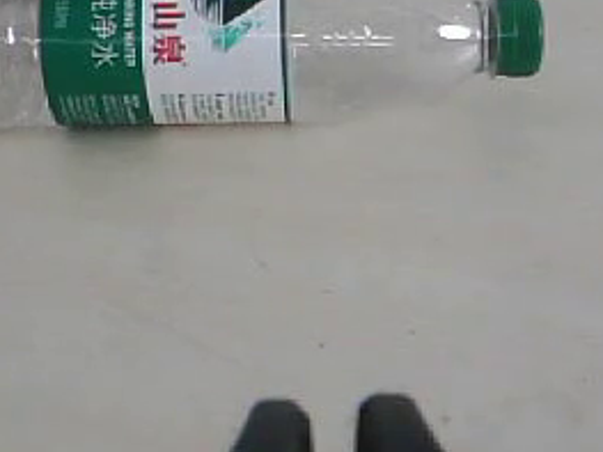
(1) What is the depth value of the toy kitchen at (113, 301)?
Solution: not in this picture
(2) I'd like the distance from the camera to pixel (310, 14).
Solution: 42.8 cm
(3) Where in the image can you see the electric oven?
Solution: electric oven not visible
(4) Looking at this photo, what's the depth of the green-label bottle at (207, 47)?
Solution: 41.8 cm
